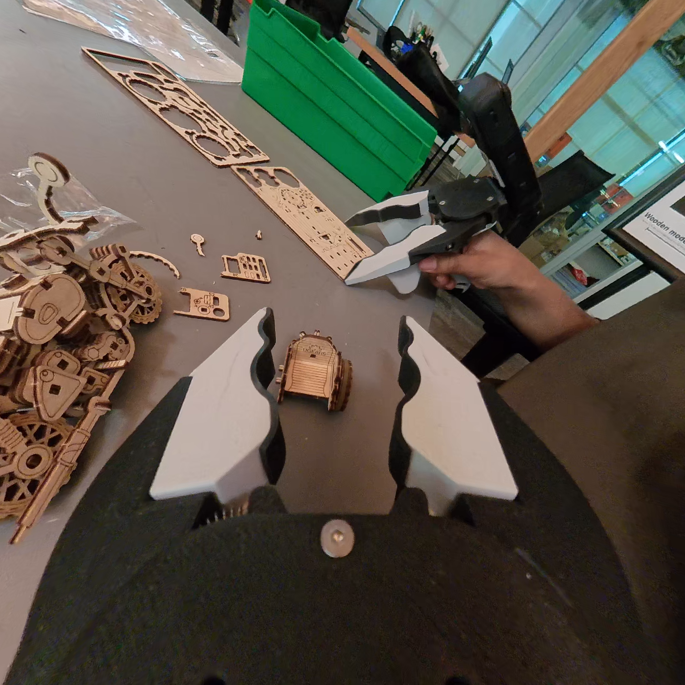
<question>For this image, determine the depth of the spot at pixel <60, 259>.</question>
<answer>About 11.1 cm.</answer>
<question>Now determine: the green bin at <333, 100> or the small assembled wooden block at <314, 370>, which is farther from the camera?</question>
<answer>That's the green bin.</answer>
<question>the spot at pixel <349, 669> further than 9 cm from cam</question>
<answer>nope</answer>
